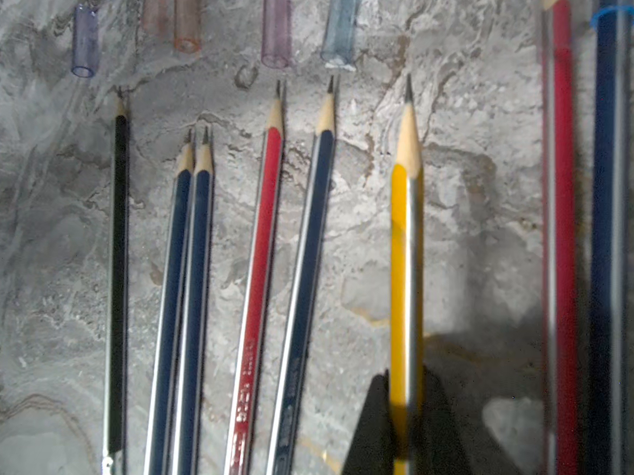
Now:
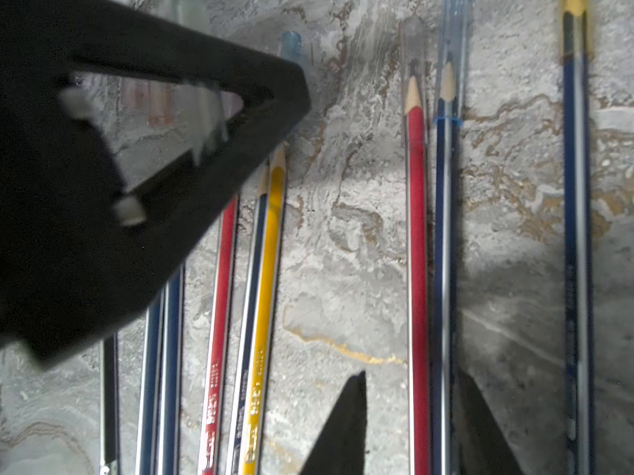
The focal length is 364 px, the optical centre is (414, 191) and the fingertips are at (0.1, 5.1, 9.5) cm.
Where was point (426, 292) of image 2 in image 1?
[569, 266]
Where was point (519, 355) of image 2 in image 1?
out of view
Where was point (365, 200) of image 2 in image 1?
[468, 138]
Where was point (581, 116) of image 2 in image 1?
out of view
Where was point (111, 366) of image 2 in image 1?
[119, 337]
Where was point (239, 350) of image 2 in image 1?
[285, 331]
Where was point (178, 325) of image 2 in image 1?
[202, 293]
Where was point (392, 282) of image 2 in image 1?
[510, 252]
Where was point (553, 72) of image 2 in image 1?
out of view
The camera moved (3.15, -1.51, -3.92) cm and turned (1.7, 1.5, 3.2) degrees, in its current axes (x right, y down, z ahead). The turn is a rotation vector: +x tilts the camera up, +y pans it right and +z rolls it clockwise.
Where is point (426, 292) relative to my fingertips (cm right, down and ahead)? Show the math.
In image 1: (569, 266)
Lens distortion: small
Corrected for the turn = (569, 266) rotated by (-1.7, -1.5, -3.2) degrees = (563, 268)
Shift in x = 563 − 426 = 137 px
Pixels from centre = 563 − 414 = 149 px
Depth = (focal length × move right − pixels from centre × move ahead) / shift = (364 × 3.15 − 149 × (-3.92)) / 137 = (1146.6 − (-584.08)) / 137 = 1730.68 / 137 = 12.6 cm
Right of the camera ≈ 0.4 cm
Down from the camera ≈ 3.3 cm
From the fingertips = (right, down, depth) − fingertips = (0.4, 3.3, 12.6) − (0.1, 5.1, 9.5) = (0.3, -1.8, 3.1) cm
Would closing now pinch that exact spot? no
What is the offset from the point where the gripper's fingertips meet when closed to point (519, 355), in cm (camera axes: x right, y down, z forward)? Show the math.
In image 1: out of view, so can't triangulate
Depth by eye ≈ 11.1 cm
Right of the camera ≈ 3.2 cm
Down from the camera ≈ 4.7 cm
From the fingertips = (right, down, depth) − fingertips = (3.2, 4.7, 11.1) − (0.1, 5.1, 9.5) = (3.1, -0.4, 1.6) cm
Would closing now pinch that exact spot? no
